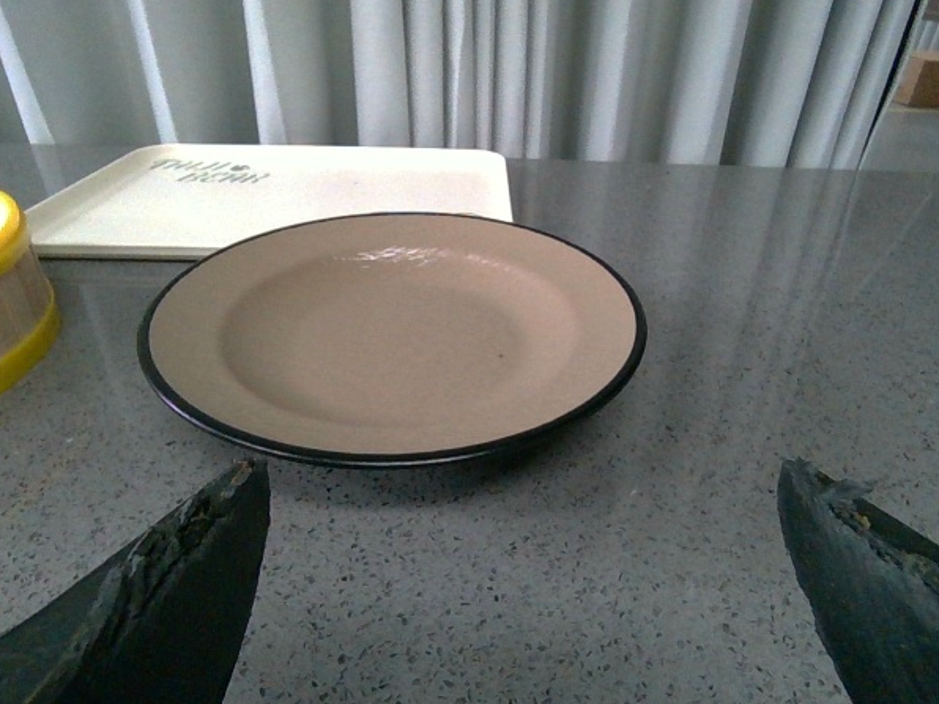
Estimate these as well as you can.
nearest to gripper (the plate at column 375, row 337 | the steamer basket at column 5, row 306) - the plate
